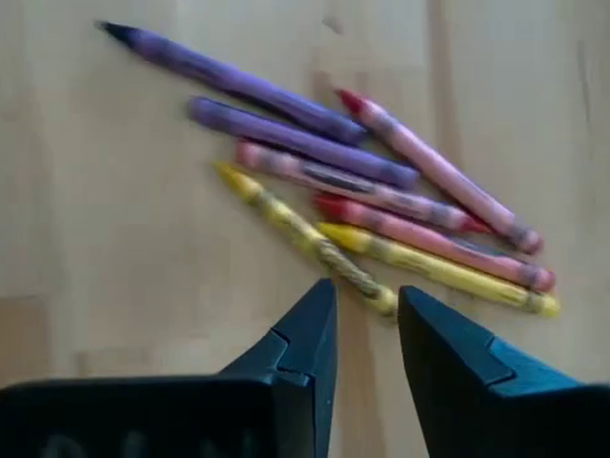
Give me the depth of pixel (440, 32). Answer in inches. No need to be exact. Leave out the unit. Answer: 6
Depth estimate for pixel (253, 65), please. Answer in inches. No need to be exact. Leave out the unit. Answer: 6
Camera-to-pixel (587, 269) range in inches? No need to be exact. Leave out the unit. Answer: 6
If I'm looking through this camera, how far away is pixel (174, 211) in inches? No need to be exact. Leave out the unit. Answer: 6
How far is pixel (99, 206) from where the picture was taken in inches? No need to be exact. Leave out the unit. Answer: 6
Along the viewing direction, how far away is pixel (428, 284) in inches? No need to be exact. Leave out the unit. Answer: 6
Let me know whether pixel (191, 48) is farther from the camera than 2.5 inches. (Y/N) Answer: Y.
